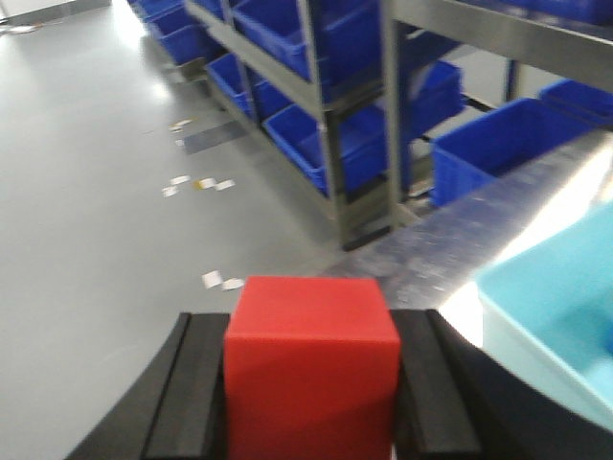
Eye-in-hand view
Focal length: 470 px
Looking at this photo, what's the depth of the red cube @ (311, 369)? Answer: Roughly 8.8 centimeters.
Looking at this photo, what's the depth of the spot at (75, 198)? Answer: Roughly 193.5 centimeters.
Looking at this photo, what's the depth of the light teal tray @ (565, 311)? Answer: Roughly 38.6 centimeters.
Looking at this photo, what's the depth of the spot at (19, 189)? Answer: Roughly 219.1 centimeters.
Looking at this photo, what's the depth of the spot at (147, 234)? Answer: Roughly 168.6 centimeters.
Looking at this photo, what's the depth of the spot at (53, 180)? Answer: Roughly 210.3 centimeters.
